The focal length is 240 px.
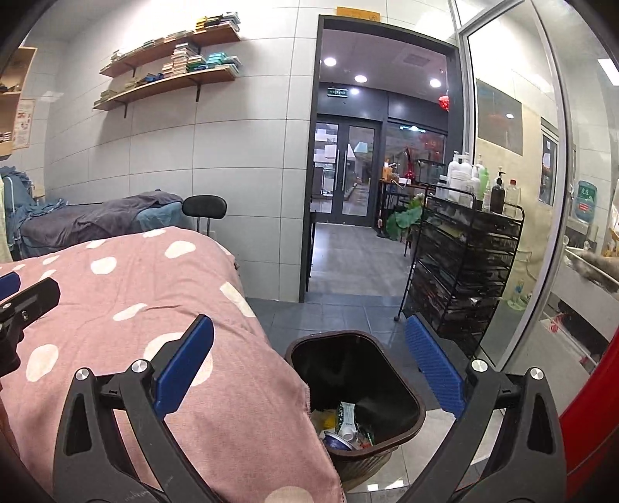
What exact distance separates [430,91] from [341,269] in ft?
11.828

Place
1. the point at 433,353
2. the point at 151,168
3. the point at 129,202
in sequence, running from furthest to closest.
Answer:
the point at 151,168, the point at 129,202, the point at 433,353

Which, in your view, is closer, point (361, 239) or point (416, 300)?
point (416, 300)

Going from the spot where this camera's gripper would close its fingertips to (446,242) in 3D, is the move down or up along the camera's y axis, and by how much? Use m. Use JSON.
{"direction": "up", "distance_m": 0.073}

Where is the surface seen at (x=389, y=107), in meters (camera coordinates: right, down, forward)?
(1.460, -2.690, 3.731)

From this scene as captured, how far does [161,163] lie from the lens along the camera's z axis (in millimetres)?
1310

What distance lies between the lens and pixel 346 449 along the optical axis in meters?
0.373

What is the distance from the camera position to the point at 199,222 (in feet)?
4.372

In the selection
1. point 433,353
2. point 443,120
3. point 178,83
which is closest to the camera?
point 433,353

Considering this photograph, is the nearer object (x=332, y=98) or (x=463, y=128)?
(x=463, y=128)

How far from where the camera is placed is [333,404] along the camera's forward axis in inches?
23.34

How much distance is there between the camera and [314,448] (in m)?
0.181

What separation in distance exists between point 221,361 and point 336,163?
14.595 feet

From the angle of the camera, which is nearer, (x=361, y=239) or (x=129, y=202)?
(x=129, y=202)

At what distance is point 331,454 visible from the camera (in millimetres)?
242

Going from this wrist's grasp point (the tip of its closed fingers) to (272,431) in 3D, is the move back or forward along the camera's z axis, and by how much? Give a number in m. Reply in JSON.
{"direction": "forward", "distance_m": 0.031}

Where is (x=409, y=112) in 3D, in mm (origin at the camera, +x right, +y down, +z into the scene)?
(1879, -2649, 3727)

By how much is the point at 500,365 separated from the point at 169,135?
92.33 inches

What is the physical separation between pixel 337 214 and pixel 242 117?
137.36 inches

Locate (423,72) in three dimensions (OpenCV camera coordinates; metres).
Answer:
(1.675, -2.679, 2.527)

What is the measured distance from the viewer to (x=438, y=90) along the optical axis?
9.864 ft

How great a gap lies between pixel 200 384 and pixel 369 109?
4678 millimetres

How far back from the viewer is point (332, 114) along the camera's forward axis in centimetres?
390.2

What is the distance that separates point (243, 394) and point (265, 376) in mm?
39

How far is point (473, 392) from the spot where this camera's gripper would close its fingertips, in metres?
0.092

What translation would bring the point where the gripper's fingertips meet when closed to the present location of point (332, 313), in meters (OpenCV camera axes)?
(0.137, 0.374, 1.391)

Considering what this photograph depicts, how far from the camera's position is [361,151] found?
4.139m
